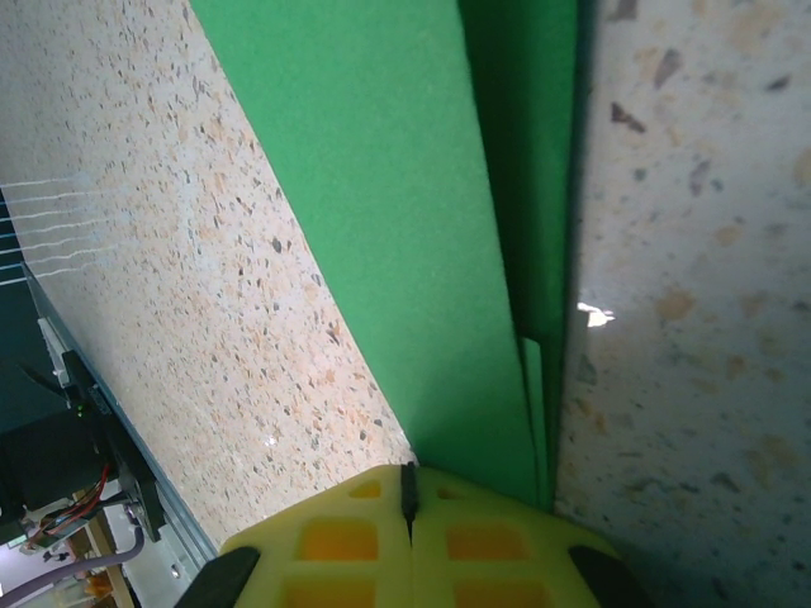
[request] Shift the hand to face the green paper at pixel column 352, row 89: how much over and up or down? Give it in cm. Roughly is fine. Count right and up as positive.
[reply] [-1, 7]
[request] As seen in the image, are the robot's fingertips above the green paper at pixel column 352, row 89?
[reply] no
